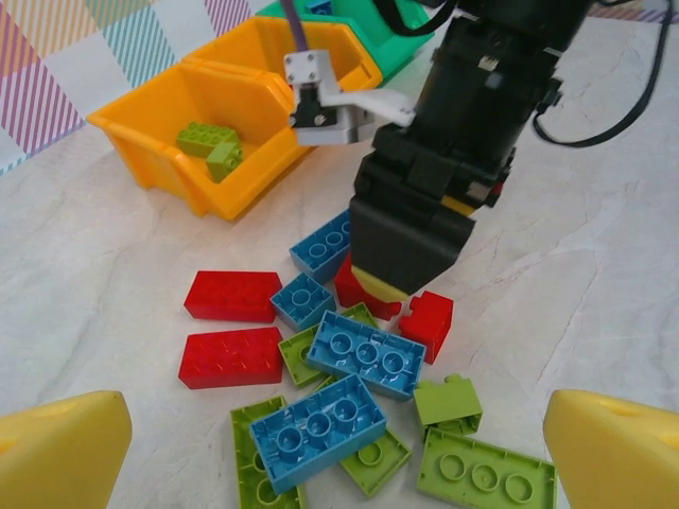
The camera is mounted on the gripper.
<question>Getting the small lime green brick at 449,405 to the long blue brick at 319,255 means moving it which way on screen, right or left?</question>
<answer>left</answer>
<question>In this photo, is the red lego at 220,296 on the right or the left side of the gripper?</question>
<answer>left</answer>
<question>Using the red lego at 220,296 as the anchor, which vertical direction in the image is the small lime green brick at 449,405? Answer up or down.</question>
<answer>down</answer>
